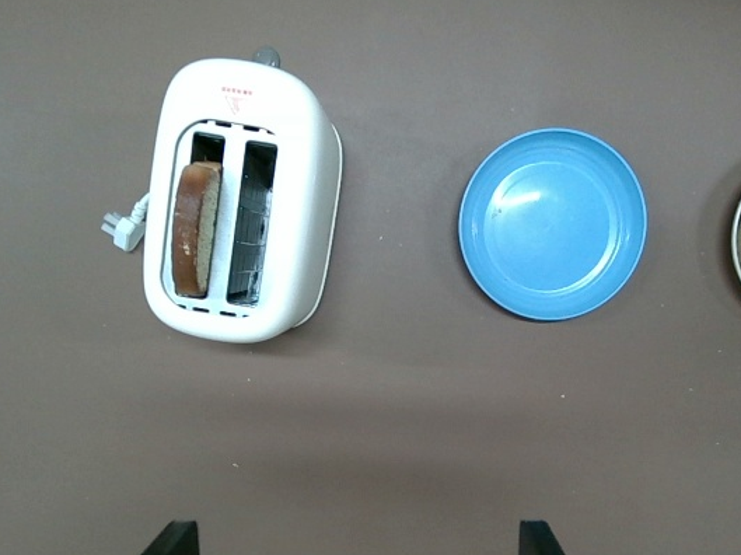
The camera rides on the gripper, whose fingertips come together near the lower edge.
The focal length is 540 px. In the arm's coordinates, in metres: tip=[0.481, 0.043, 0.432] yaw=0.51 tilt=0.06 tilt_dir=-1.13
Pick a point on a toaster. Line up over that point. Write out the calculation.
Toaster: pixel (237, 117)
Spot straight below the gripper: (388, 323)
Offset right in the picture ≈ -0.110 m
Offset up in the picture ≈ 0.187 m
Picture right, in the arm's axes = (cos(yaw), sin(yaw)) = (cos(0.51), sin(0.51)) = (0.873, 0.488)
Picture up, in the arm's axes = (-sin(yaw), cos(yaw)) = (-0.488, 0.873)
Move = offset right × picture right + offset up × picture up = -0.110 × (0.873, 0.488) + 0.187 × (-0.488, 0.873) = (-0.187, 0.110) m
Goal = tip + move = (0.481, 0.043) + (-0.187, 0.110) = (0.294, 0.153) m
Length of the move = √((-0.187)² + 0.110²) = 0.217 m
Lined up before the move (within 0.02 m)? 0.217 ≥ 0.02, so no
